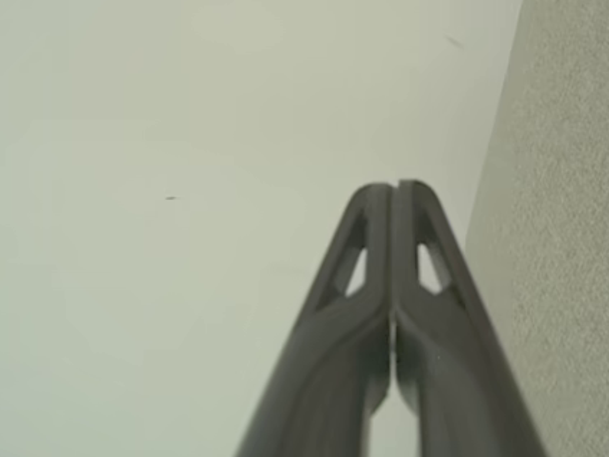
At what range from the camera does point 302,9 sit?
533 mm

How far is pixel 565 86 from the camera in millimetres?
333

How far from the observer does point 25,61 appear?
0.552 m

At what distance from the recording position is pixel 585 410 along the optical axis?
284 mm
